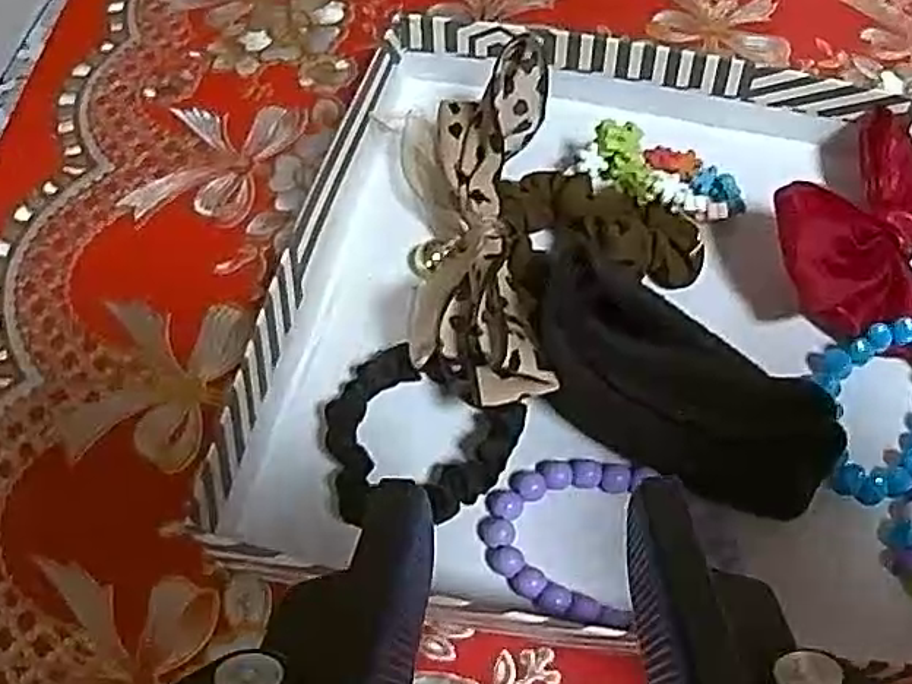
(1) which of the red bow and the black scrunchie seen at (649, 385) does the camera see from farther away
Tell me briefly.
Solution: The red bow sits farther back.
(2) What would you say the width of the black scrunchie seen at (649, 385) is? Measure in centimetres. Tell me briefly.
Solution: My estimate is 4.6 centimeters.
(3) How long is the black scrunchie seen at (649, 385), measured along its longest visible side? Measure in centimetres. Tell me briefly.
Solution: That's around 9.9 centimeters.
